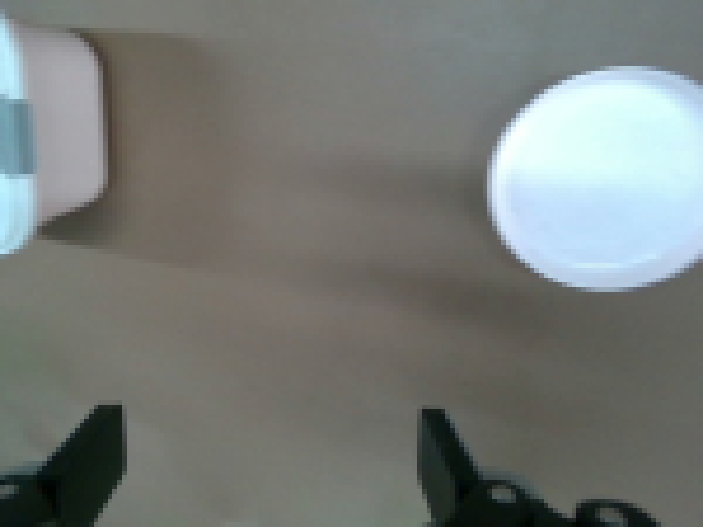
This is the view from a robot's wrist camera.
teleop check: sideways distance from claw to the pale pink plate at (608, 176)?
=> right 26.1 cm
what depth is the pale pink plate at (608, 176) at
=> around 41.6 cm
